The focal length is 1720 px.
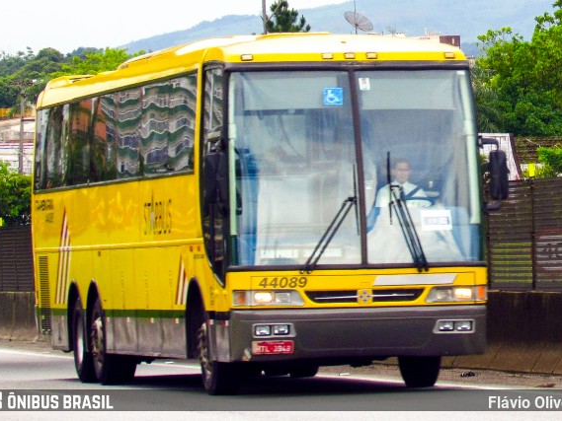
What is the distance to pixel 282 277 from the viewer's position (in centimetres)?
1520

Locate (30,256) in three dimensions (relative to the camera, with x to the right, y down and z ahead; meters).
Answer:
(-4.94, 0.91, 33.81)

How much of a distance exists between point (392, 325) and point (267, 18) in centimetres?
3698

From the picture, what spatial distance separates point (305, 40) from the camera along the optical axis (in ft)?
52.8

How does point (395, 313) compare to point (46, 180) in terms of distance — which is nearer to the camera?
point (395, 313)

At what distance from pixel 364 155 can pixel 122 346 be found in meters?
4.78

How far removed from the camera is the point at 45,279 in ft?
75.5

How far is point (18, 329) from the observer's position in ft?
108

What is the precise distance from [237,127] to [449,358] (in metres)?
5.60

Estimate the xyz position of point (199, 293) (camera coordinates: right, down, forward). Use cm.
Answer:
(-78, 79, 1644)

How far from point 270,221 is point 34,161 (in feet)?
28.3

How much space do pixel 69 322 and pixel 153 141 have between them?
458 centimetres

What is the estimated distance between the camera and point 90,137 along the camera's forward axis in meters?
20.4

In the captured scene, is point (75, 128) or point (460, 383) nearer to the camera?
point (460, 383)

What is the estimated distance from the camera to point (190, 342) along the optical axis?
16.8 m

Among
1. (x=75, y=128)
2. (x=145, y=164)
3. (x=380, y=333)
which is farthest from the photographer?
(x=75, y=128)

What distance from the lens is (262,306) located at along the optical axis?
1519cm

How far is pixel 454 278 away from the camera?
15.6m

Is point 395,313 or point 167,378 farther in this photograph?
point 167,378

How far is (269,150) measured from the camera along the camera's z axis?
50.8 feet

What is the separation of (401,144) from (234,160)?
1.56 meters

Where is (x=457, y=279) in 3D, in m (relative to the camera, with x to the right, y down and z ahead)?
(1.60, 0.63, 15.59)

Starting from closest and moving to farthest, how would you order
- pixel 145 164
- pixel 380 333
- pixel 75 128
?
pixel 380 333
pixel 145 164
pixel 75 128
